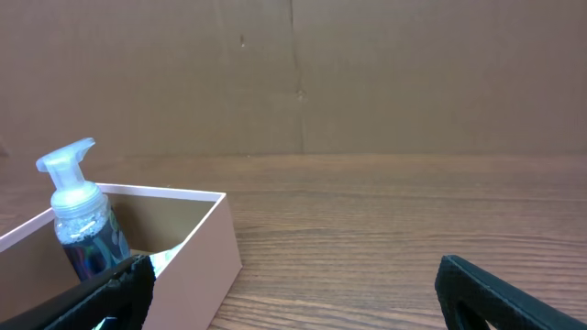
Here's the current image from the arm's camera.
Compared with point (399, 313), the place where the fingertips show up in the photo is higher.
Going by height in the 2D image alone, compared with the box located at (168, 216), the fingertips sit lower.
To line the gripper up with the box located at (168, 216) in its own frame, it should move 6 in left and 5 in down.
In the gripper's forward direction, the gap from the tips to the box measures 9 in.
